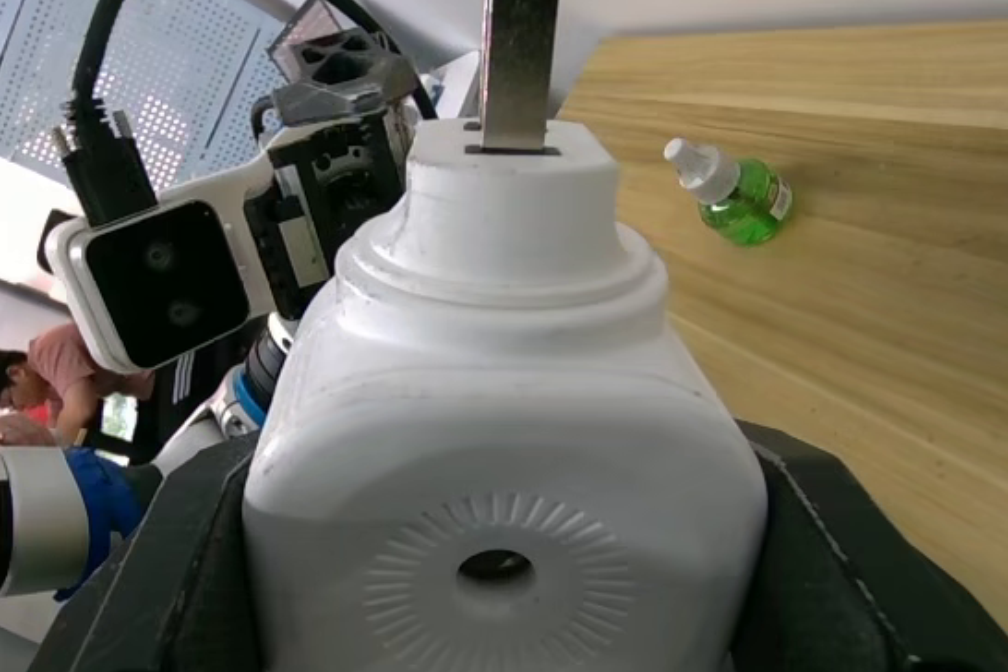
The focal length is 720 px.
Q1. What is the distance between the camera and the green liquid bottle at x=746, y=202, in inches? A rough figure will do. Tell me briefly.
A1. The green liquid bottle at x=746, y=202 has a depth from the camera of 15 inches.

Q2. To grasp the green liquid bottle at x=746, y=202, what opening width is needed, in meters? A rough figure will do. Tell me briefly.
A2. The span of the green liquid bottle at x=746, y=202 from edge to edge is 0.04 meters.

